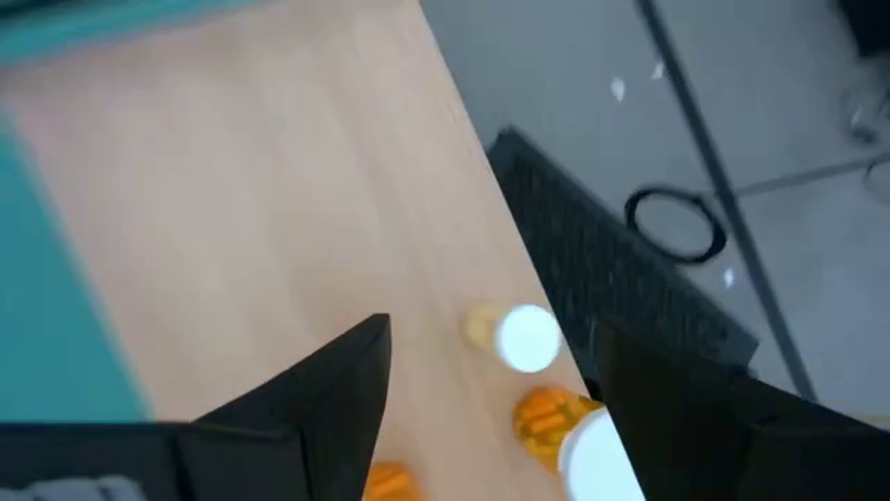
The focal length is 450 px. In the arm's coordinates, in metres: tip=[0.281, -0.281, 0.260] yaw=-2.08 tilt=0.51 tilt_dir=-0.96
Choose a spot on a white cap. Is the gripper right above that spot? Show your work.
White cap: at (526, 334)
Going straight down, the gripper lands at: (410, 311)
Error right in the picture ≈ 0.036 m
Error up in the picture ≈ -0.006 m
Picture right, in the arm's axes = (cos(yaw), sin(yaw)) = (cos(-2.08), sin(-2.08)) = (-0.487, -0.873)
Picture up, in the arm's axes = (-sin(yaw), cos(yaw)) = (0.873, -0.487)
Move = error right × picture right + error up × picture up = 0.036 × (-0.487, -0.873) + (-0.006) × (0.873, -0.487) = (-0.023, -0.029) m
Goal = tip + move = (0.281, -0.281) + (-0.023, -0.029) = (0.258, -0.310) m
Distance to move = √((-0.023)² + (-0.029)²) = 0.037 m
Lined up (within 0.02 m)? 0.037 ≥ 0.02, so no
